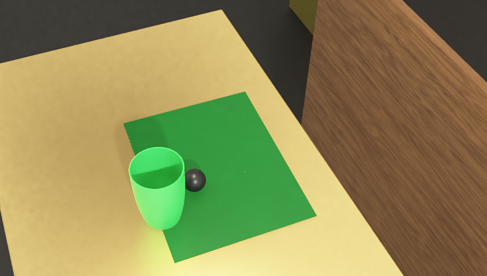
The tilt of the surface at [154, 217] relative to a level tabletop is 83°.
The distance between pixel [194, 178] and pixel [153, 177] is 71 millimetres.
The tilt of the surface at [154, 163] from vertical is 2°.
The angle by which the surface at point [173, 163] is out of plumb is 1°.
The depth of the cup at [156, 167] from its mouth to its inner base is 120 millimetres.
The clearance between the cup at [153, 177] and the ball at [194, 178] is 22 millimetres.
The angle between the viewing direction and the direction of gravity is 42°.
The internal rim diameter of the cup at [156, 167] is 81 millimetres.
